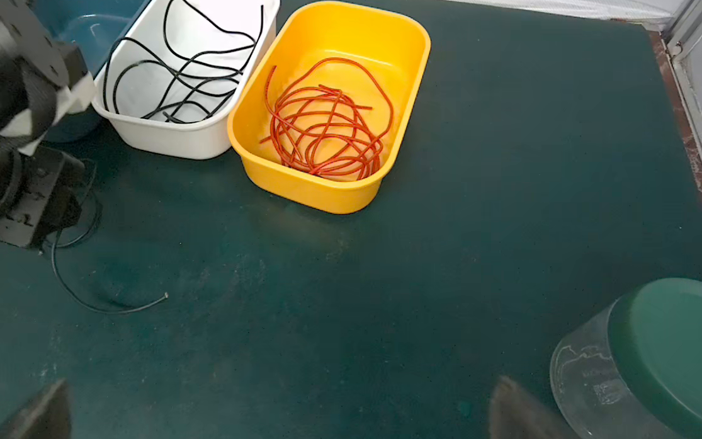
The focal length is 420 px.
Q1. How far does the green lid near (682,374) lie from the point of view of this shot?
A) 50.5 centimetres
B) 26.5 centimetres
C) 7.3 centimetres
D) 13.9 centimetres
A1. B

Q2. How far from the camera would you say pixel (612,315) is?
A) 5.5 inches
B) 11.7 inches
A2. B

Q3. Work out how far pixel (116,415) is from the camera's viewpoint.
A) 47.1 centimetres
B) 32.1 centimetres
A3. B

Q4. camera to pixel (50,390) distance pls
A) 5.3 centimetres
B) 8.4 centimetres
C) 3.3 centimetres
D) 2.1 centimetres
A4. B

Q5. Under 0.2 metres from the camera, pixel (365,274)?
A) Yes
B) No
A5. B

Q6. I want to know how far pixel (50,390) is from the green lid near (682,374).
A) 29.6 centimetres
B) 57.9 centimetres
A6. A

